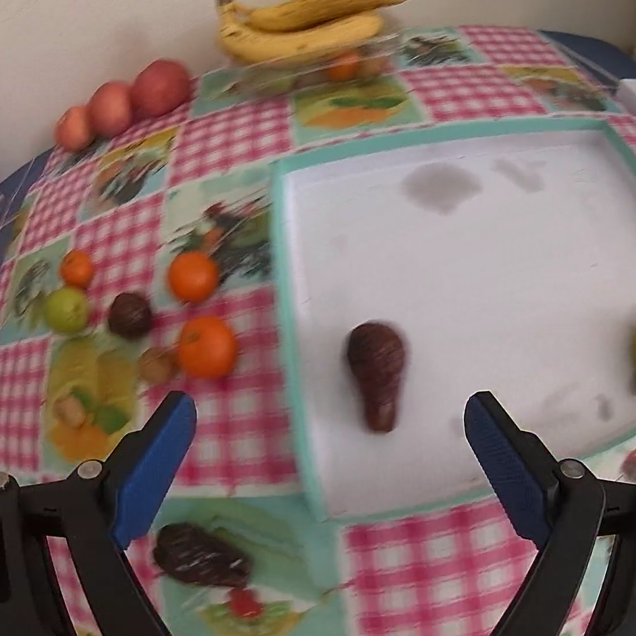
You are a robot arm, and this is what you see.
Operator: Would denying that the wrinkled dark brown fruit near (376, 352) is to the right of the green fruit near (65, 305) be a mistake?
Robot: Yes.
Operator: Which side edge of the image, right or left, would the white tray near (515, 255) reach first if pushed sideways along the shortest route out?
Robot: Right.
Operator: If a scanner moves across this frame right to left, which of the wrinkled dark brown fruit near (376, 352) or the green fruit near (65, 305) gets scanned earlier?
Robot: The wrinkled dark brown fruit.
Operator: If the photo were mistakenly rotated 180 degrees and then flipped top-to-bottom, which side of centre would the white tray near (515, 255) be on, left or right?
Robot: Left.
